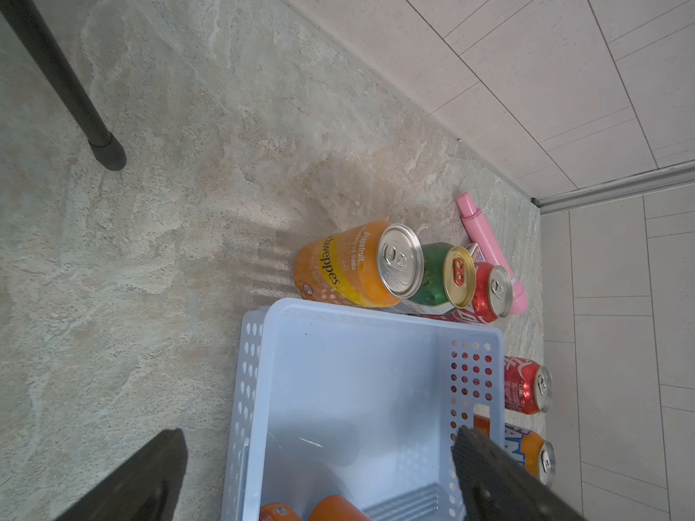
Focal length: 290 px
Operator: How far do I need to slide sideways to line up with the orange can at (361, 266)?
Robot: 28 millimeters right
Operator: What is the projected distance from the fingertips to the orange can at (361, 266) along the approach direction?
Robot: 128 millimeters
